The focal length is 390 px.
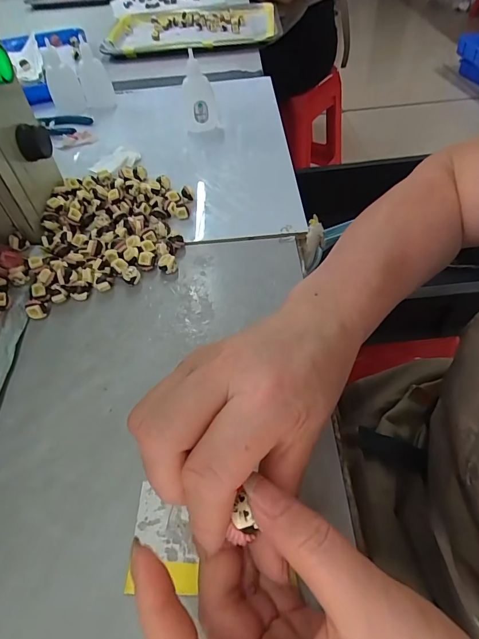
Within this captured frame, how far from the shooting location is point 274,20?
73.4cm

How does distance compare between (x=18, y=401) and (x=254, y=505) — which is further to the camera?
(x=18, y=401)

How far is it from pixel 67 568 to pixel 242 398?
0.16 metres

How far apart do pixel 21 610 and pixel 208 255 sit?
0.931 ft

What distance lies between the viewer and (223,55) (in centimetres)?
69.0

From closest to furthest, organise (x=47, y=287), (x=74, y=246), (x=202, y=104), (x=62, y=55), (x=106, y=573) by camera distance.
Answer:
(x=106, y=573) → (x=47, y=287) → (x=74, y=246) → (x=202, y=104) → (x=62, y=55)

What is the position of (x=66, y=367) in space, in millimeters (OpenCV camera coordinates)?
(-134, 38, 300)

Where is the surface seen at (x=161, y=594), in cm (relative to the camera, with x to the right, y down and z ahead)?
(-2.9, 10.3, 14.5)

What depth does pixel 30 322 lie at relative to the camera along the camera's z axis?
13.02 inches

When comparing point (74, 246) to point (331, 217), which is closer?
point (74, 246)

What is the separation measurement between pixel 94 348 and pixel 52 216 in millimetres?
155

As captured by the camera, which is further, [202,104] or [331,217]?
[331,217]

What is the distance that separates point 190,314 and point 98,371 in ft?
0.28

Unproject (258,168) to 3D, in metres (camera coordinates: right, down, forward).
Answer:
(0.022, -0.176, 0.453)

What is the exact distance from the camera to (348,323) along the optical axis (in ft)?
0.68

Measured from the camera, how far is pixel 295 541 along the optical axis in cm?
14.5

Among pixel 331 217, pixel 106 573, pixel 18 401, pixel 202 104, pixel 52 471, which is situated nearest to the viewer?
pixel 106 573

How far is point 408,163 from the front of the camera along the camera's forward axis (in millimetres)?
854

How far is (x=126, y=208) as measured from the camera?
404 millimetres

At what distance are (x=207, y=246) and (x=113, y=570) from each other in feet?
0.88

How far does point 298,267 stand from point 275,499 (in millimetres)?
234

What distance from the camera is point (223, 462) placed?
141 mm

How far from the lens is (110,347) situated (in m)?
0.31
